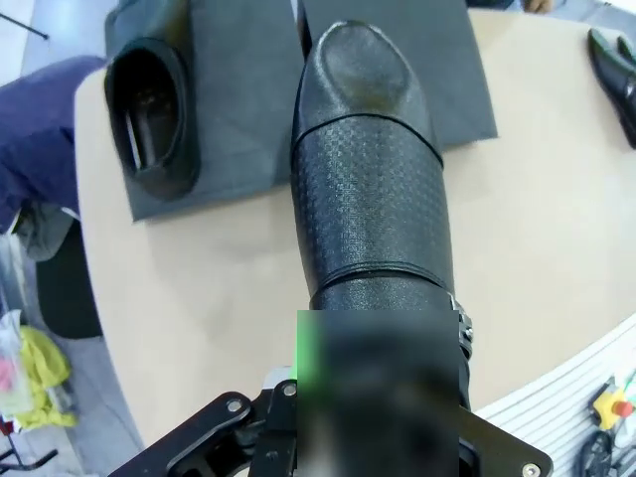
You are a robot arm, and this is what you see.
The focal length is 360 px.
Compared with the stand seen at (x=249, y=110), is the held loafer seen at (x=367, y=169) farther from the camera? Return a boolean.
False
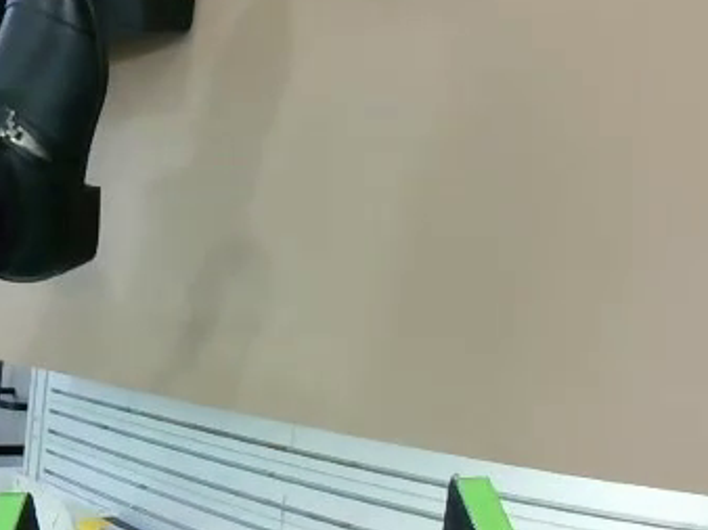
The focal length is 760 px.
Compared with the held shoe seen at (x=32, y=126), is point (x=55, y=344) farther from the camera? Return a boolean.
True
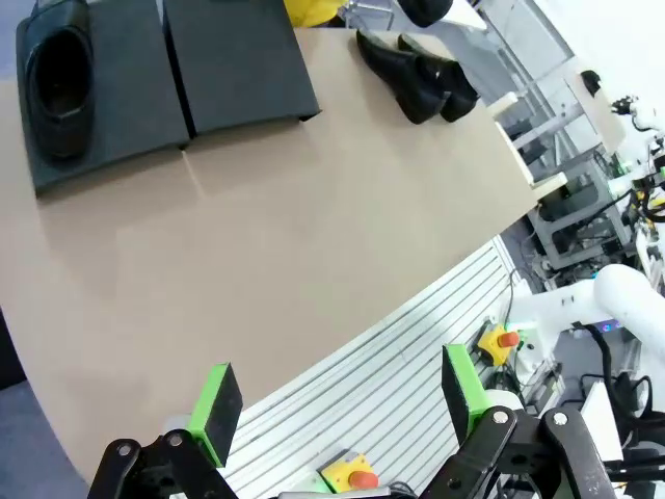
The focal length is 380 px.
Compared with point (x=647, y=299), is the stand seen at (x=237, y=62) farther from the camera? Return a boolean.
False
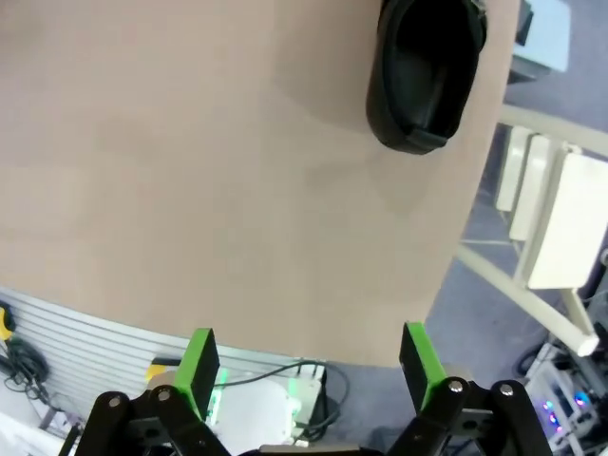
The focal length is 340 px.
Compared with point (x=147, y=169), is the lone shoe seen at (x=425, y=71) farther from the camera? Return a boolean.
False
